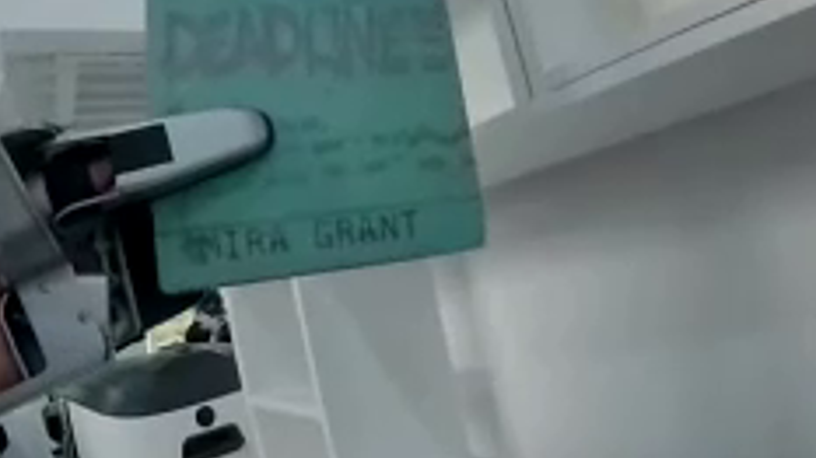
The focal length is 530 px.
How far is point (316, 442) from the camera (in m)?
0.89
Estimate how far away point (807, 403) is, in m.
0.47
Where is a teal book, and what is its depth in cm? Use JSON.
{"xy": [299, 5], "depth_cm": 27.4}
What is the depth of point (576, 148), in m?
0.57
